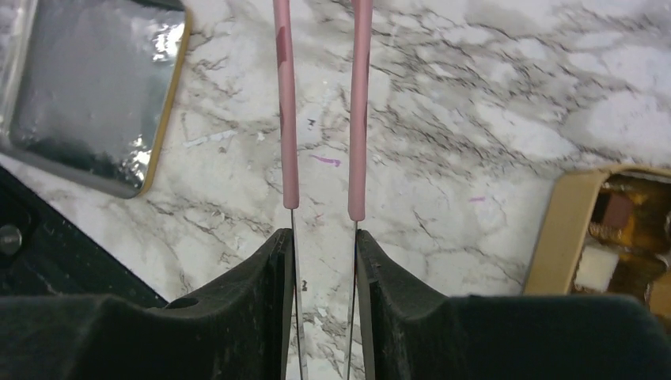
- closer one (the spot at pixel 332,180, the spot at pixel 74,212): spot at pixel 332,180
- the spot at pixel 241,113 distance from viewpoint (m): 0.297
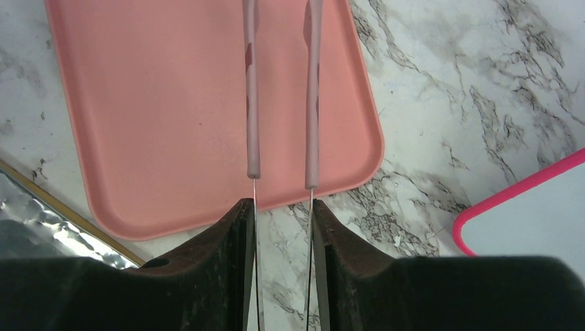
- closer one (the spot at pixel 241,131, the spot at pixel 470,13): spot at pixel 241,131
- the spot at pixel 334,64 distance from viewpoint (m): 0.246
